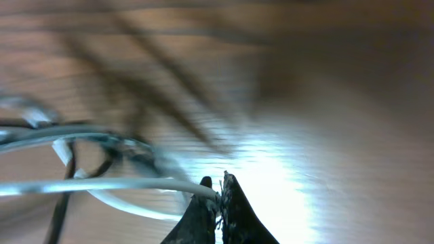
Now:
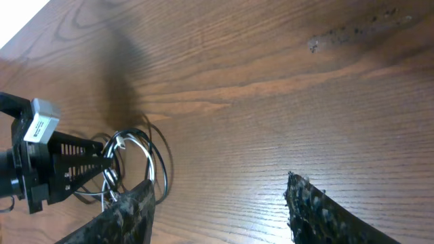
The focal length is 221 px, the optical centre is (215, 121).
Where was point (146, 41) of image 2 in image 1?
out of view
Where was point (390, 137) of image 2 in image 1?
out of view
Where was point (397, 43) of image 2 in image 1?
out of view
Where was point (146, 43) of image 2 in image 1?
out of view
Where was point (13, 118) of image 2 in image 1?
out of view
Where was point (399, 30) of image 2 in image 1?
out of view
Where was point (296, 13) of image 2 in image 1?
out of view
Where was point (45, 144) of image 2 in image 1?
out of view
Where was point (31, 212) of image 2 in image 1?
out of view
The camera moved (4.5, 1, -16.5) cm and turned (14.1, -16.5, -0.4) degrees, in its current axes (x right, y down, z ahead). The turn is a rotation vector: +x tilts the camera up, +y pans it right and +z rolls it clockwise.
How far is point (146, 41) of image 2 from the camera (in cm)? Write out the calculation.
Same point in image 1: out of view, so can't triangulate
Depth: about 35.5 cm
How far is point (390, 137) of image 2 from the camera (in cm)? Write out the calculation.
Same point in image 1: out of view, so can't triangulate
Depth: about 19.2 cm
